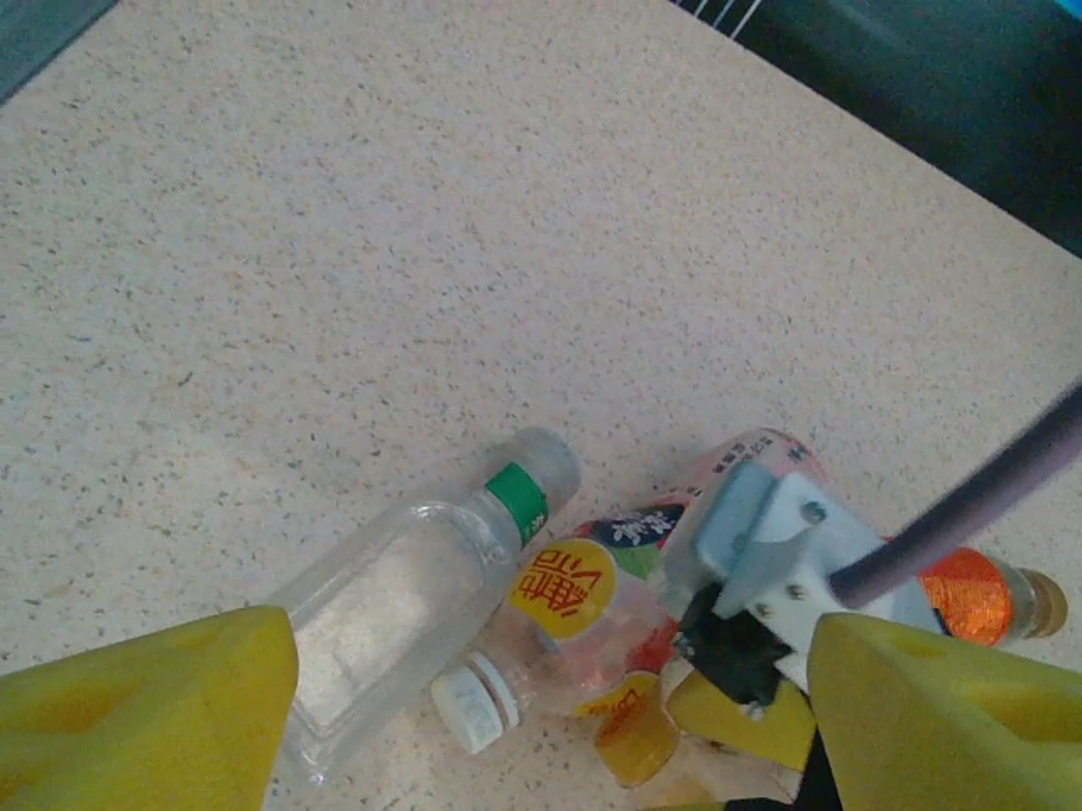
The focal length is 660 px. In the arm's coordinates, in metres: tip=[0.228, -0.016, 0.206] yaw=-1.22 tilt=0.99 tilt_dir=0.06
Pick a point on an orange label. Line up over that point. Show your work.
Orange label: at (565, 587)
Where the gripper would land: (373, 686)
Error right in the picture ≈ 0.066 m
Error up in the picture ≈ 0.037 m
Picture right, in the arm's axes = (cos(yaw), sin(yaw)) = (cos(-1.22), sin(-1.22)) = (0.344, -0.939)
Picture up, in the arm's axes = (-sin(yaw), cos(yaw)) = (0.939, 0.344)
Move = error right × picture right + error up × picture up = 0.066 × (0.344, -0.939) + 0.037 × (0.939, 0.344) = (0.057, -0.049) m
Goal = tip + move = (0.228, -0.016) + (0.057, -0.049) = (0.285, -0.065) m
Distance to move = √(0.057² + (-0.049)²) = 0.075 m
Already lined up (within 0.02 m)? 0.075 ≥ 0.02, so no
